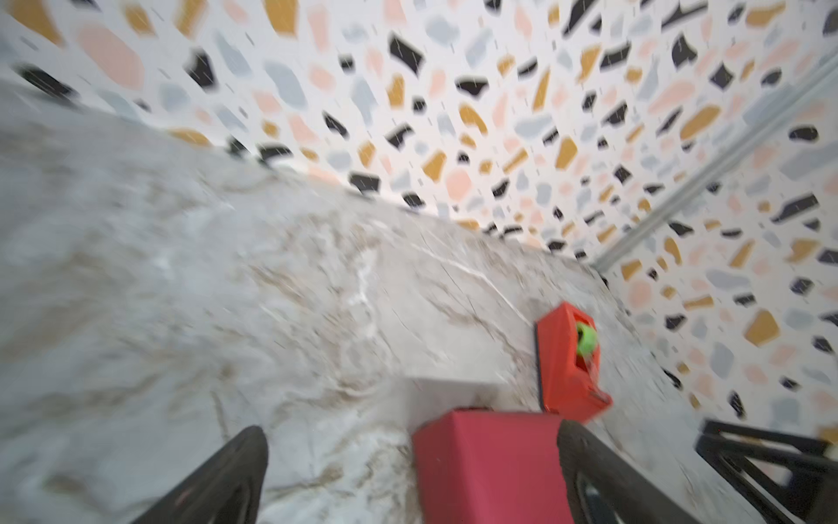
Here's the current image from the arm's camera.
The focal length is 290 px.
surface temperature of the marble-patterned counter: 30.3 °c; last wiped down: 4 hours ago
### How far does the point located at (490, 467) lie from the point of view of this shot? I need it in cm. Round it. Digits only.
22

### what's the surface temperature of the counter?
30.3 °c

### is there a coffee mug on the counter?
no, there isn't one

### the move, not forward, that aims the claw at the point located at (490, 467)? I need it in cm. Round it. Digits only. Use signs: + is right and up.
6, -13

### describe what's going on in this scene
a gripper is hovering over a grey marble-patterned surface, close to a red block-like object. farther back there's a smaller red item with something bright green in it, and a black object sits at the right edge. the walls behind have a terrazzo pattern with orange, pink, grey and black chips on white.

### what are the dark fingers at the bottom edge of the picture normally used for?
they're gripper fingers, used for grasping and picking things up.

